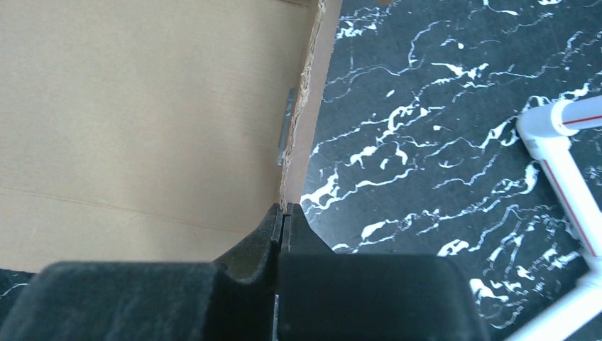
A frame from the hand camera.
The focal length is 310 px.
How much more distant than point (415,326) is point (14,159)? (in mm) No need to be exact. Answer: around 209 mm
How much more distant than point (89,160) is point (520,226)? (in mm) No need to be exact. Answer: around 86 mm
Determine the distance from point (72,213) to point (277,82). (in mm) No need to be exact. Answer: around 192 mm
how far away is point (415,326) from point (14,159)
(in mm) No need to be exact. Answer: around 316 mm
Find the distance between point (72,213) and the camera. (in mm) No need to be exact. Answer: around 242 mm
